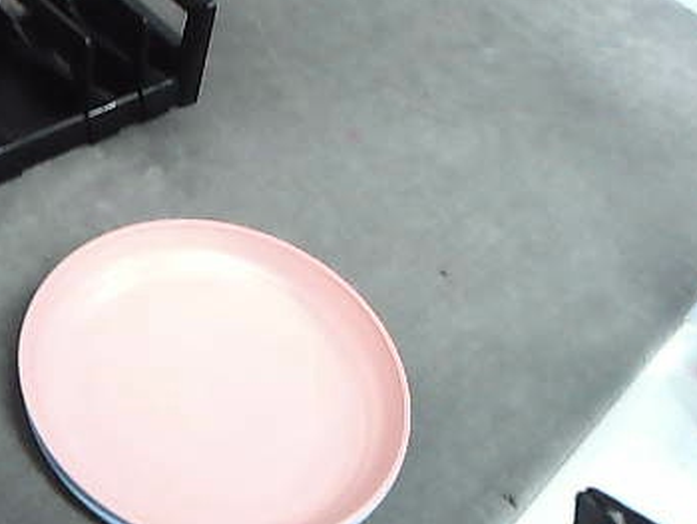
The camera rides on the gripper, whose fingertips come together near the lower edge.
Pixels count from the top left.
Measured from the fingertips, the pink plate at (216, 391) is 358 millimetres away.
